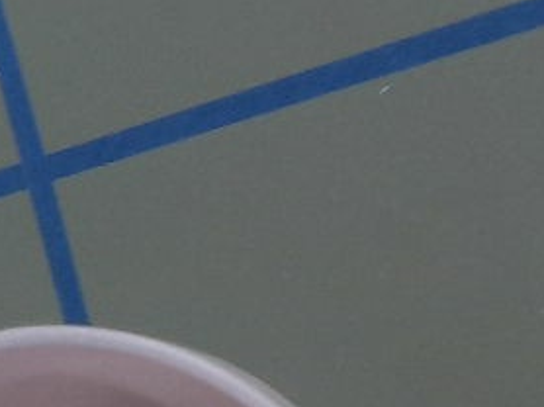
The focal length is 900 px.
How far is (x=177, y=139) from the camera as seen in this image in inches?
11.99

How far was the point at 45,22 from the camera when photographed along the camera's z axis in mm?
319

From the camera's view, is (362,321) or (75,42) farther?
(75,42)

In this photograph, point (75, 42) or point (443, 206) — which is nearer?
point (443, 206)

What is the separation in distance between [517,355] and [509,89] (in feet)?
0.268

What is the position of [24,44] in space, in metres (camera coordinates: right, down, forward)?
(-0.086, -0.056, 0.321)

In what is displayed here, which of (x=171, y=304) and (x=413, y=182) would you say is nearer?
(x=413, y=182)

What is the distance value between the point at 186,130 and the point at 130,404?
124mm

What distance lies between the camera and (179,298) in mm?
302

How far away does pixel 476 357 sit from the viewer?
0.277 metres

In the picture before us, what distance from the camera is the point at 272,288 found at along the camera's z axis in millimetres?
293

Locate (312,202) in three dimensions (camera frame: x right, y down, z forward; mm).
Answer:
(13, 0, 289)

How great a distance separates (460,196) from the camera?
277 mm

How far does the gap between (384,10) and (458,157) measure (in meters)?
0.053

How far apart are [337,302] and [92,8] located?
0.131m

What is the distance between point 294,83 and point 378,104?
0.030 metres

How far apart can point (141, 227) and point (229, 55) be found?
6.4cm

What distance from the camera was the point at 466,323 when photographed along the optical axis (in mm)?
277

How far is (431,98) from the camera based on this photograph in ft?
0.912

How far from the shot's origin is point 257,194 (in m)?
0.293

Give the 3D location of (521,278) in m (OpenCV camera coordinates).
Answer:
(0.076, 0.023, 0.272)
